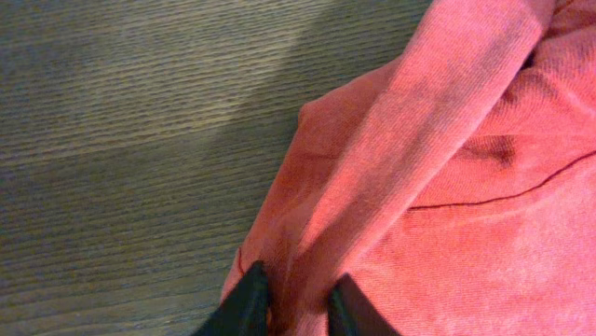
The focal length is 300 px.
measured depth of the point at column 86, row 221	13 centimetres
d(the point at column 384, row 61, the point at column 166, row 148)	10 centimetres
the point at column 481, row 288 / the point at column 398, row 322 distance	3 centimetres
